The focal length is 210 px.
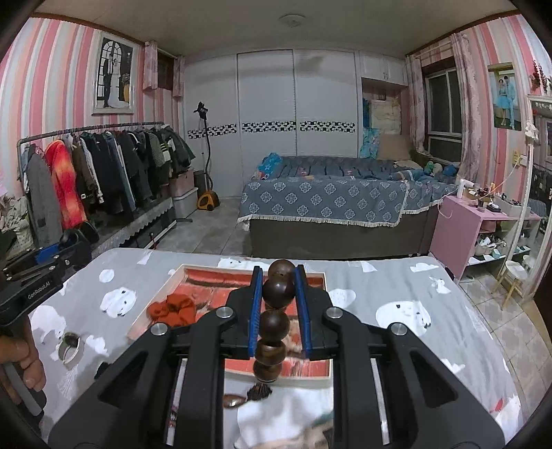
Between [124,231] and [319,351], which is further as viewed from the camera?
[124,231]

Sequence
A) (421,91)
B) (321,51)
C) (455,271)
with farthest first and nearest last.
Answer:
(321,51) > (421,91) > (455,271)

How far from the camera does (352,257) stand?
1650mm

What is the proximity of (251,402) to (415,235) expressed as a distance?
6.018ft

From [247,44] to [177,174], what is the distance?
245.8 cm

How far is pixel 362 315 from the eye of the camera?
33.0 centimetres

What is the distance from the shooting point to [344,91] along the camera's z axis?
2831 millimetres

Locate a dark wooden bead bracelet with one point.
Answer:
[274, 321]

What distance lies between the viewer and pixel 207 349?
0.053m

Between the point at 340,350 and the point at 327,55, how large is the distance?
3.787 meters

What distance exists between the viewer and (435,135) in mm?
2420

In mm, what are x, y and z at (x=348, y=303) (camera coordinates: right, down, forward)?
(138, 157, 364)

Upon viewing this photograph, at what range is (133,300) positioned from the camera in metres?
0.376

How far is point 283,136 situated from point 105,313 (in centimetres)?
333.1

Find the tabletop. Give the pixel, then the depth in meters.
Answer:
(396, 286), 0.389 meters

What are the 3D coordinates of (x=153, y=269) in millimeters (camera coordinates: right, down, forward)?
(-327, 132, 494)

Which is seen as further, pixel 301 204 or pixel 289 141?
pixel 289 141

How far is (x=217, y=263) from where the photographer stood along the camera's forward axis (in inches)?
20.77

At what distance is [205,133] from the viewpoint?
3.206 meters
